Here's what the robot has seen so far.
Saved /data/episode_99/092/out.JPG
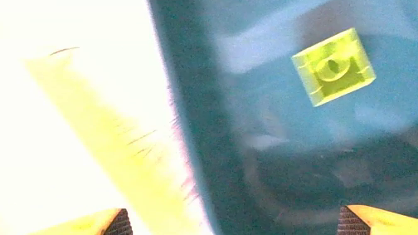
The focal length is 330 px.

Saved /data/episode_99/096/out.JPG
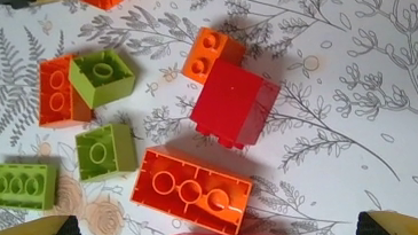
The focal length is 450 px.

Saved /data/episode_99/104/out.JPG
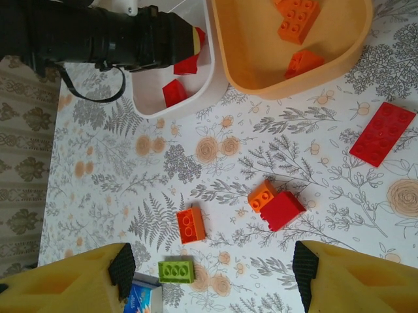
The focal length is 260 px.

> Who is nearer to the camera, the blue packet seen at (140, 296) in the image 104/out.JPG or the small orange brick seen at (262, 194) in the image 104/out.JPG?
small orange brick
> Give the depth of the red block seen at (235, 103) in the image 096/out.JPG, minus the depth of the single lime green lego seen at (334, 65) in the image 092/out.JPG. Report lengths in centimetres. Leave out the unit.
4.4
